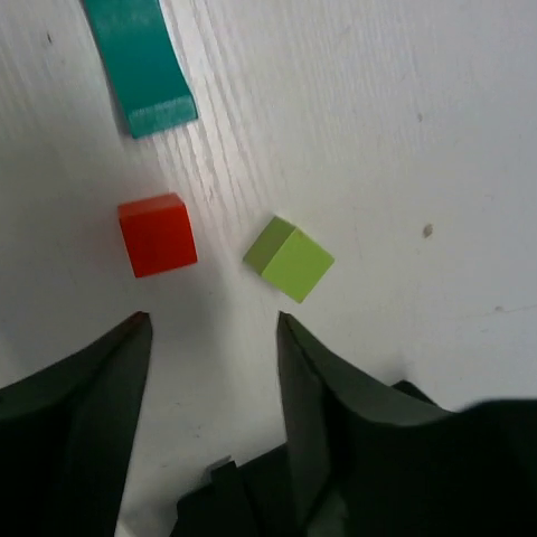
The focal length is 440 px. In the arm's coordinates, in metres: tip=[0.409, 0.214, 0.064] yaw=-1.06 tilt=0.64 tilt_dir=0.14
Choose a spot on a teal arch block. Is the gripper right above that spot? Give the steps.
Teal arch block: at (145, 75)
Where the gripper would land: (188, 278)
Offset right in the picture ≈ -0.017 m
Offset up in the picture ≈ 0.082 m
Picture right, in the arm's axes = (cos(yaw), sin(yaw)) = (cos(-1.06), sin(-1.06)) = (0.489, -0.872)
Picture up, in the arm's axes = (-sin(yaw), cos(yaw)) = (0.872, 0.489)
Move = offset right × picture right + offset up × picture up = -0.017 × (0.489, -0.872) + 0.082 × (0.872, 0.489) = (0.063, 0.055) m
New position = tip + move = (0.409, 0.214) + (0.063, 0.055) = (0.472, 0.269) m
Distance to move = √(0.063² + 0.055²) = 0.084 m
Lined up (within 0.02 m)? 0.084 ≥ 0.02, so no
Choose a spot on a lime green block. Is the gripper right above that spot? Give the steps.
Lime green block: at (284, 256)
Where the gripper would land: (188, 278)
Offset right in the picture ≈ 0.035 m
Offset up in the picture ≈ 0.015 m
Picture right, in the arm's axes = (cos(yaw), sin(yaw)) = (cos(-1.06), sin(-1.06)) = (0.489, -0.872)
Picture up, in the arm's axes = (-sin(yaw), cos(yaw)) = (0.872, 0.489)
Move = offset right × picture right + offset up × picture up = 0.035 × (0.489, -0.872) + 0.015 × (0.872, 0.489) = (0.030, -0.023) m
New position = tip + move = (0.409, 0.214) + (0.030, -0.023) = (0.439, 0.191) m
Distance to move = √(0.030² + (-0.023)²) = 0.038 m
Lined up (within 0.02 m)? 0.038 ≥ 0.02, so no
